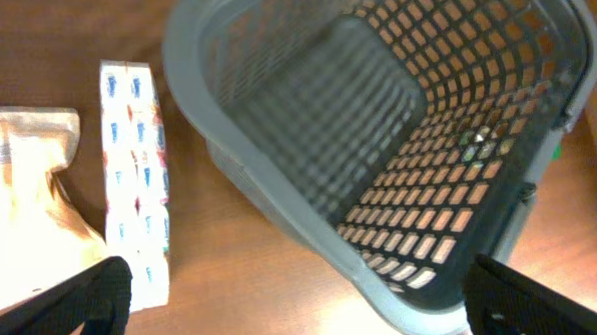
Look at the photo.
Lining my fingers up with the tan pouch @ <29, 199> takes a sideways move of 30.2 centimetres left.
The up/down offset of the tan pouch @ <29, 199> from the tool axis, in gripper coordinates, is 11.9 centimetres down.
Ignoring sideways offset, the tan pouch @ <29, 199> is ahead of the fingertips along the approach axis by 22.1 centimetres.
